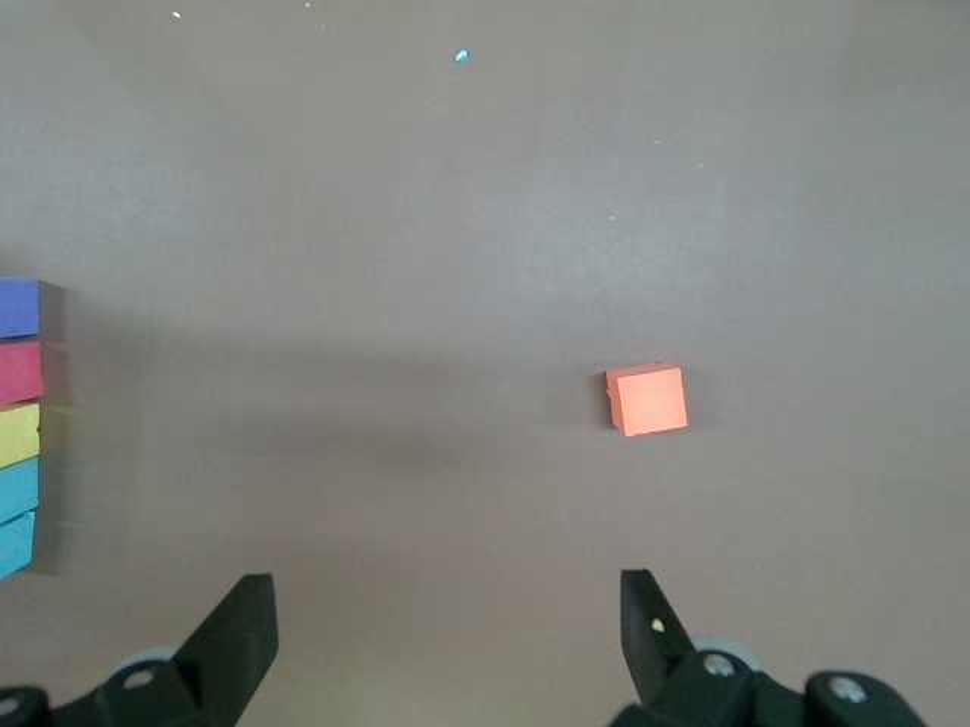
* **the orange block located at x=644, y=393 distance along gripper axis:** 15.7 inches.
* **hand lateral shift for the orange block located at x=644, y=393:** Right 6.5 inches.
